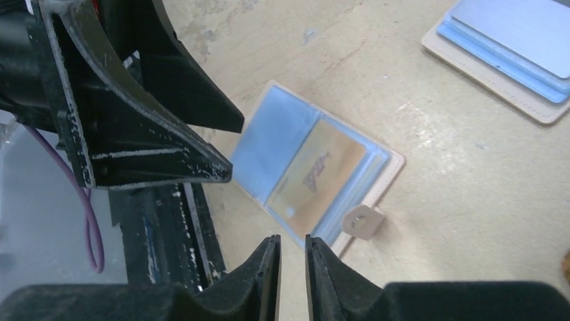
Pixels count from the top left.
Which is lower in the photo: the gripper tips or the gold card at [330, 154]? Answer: the gripper tips
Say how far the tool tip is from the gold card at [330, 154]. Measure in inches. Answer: about 4.9 inches
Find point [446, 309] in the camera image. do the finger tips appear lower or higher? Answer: higher
